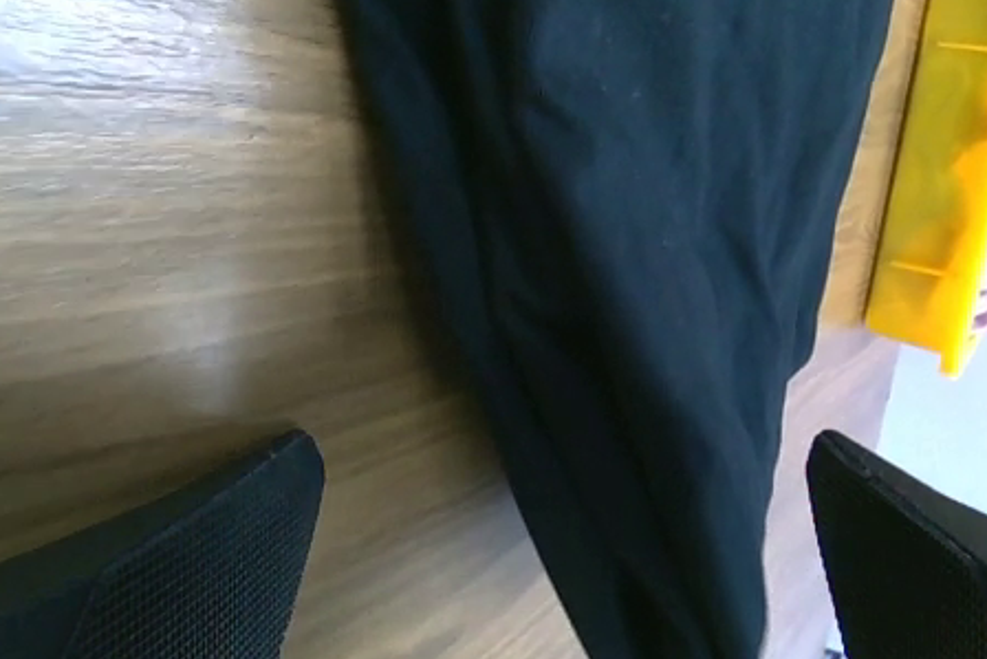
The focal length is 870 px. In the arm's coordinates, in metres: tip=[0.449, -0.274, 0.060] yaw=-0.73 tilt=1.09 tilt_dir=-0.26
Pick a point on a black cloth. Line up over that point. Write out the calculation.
Black cloth: pixel (615, 3)
Going straight down, the gripper lands at: (388, 392)
Offset right in the image ≈ 0.041 m
Offset up in the image ≈ 0.068 m
Image right, in the arm's axes = (cos(yaw), sin(yaw)) = (cos(-0.73), sin(-0.73)) = (0.745, -0.667)
Image up, in the arm's axes = (-sin(yaw), cos(yaw)) = (0.667, 0.745)
Move = offset right × image right + offset up × image up = 0.041 × (0.745, -0.667) + 0.068 × (0.667, 0.745) = (0.076, 0.023) m
Goal = tip + move = (0.449, -0.274) + (0.076, 0.023) = (0.525, -0.251) m
Length of the move = √(0.076² + 0.023²) = 0.079 m
Already lined up (within 0.02 m)? 0.079 ≥ 0.02, so no
